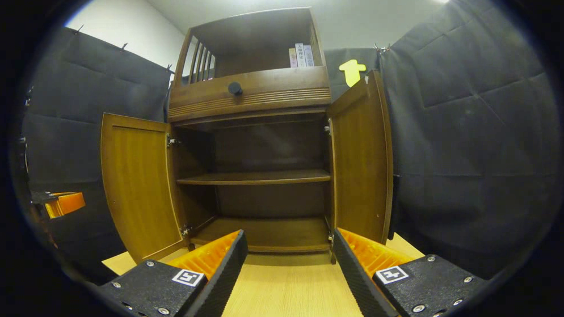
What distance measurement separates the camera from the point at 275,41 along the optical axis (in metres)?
0.755

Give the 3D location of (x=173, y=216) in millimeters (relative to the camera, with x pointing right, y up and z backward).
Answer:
(-386, -238, -540)

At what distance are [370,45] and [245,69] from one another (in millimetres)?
1110

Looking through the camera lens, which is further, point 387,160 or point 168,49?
point 168,49

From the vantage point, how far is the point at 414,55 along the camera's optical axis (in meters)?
0.658

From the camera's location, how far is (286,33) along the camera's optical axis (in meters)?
0.689

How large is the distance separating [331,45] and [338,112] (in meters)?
1.253

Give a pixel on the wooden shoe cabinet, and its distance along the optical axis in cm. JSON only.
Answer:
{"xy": [251, 94], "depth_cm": 51.7}

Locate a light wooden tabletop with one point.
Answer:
[287, 293]

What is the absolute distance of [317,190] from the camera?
0.881 meters

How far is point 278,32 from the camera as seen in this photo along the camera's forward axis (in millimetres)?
682

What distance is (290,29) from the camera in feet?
2.145

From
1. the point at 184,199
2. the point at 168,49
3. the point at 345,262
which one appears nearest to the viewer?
the point at 345,262

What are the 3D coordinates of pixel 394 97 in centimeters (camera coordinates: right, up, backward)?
(70.5, 42.9, -92.5)

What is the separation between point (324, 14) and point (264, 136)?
153.5 centimetres

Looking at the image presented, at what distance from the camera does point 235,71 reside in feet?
2.838

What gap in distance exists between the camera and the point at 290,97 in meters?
0.503

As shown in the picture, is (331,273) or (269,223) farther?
(269,223)

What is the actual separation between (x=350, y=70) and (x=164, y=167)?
1362mm
